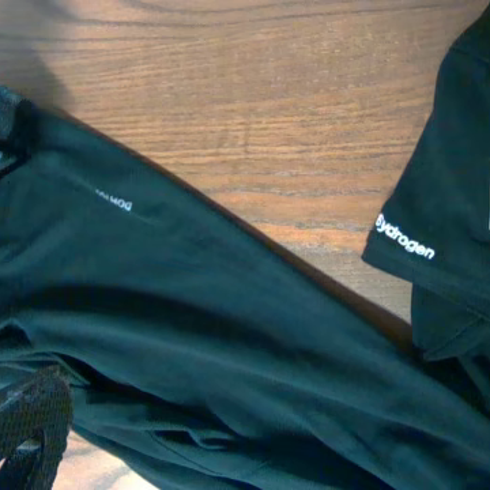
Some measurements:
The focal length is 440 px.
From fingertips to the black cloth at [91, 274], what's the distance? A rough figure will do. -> about 36 cm
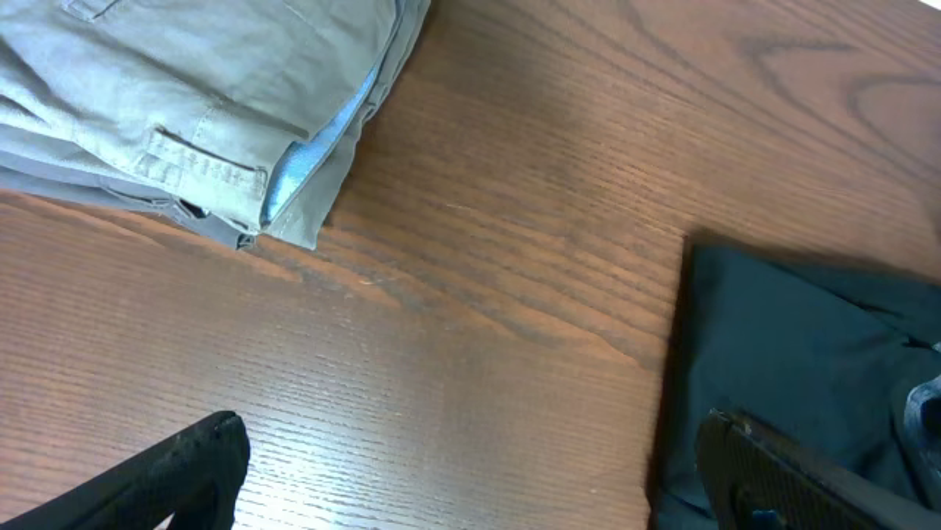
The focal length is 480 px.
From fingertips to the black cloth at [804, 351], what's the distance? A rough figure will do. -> about 31 cm
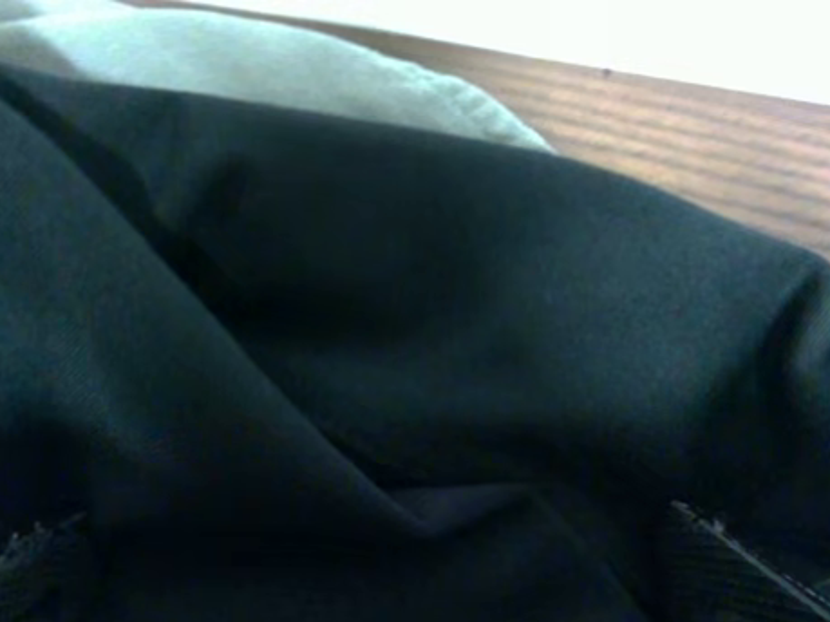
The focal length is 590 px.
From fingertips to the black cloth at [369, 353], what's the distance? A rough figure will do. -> about 3 cm
